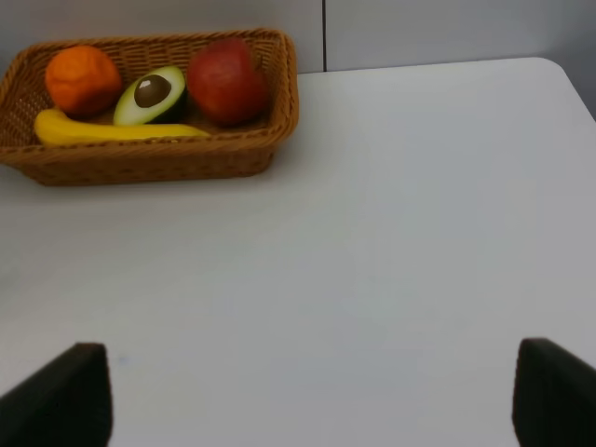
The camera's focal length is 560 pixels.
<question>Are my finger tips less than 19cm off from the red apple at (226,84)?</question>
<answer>No.</answer>
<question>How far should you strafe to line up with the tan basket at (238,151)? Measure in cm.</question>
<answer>Left: 5.3cm.</answer>
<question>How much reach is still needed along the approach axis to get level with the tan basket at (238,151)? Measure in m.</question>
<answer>~0.376m.</answer>
